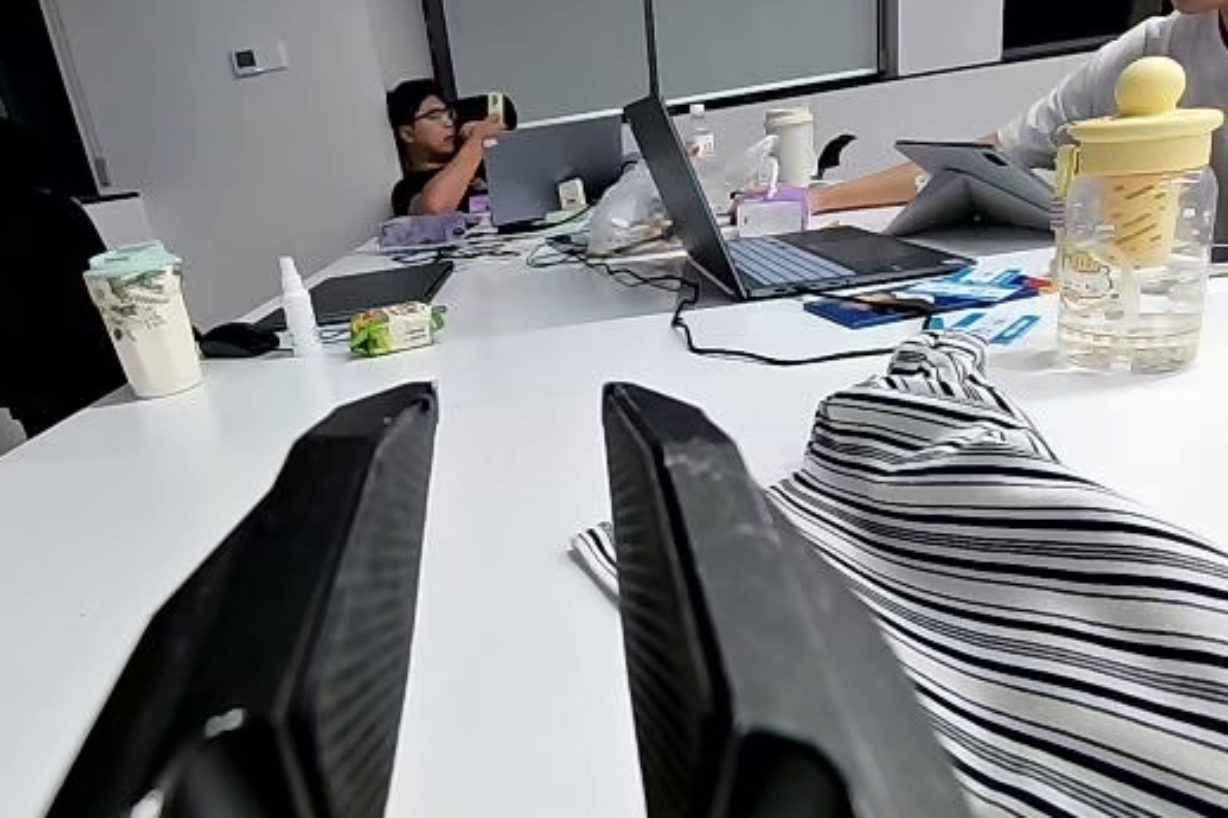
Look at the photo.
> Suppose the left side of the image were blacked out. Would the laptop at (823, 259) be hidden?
no
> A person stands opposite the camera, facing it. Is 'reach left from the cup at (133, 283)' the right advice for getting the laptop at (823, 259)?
yes
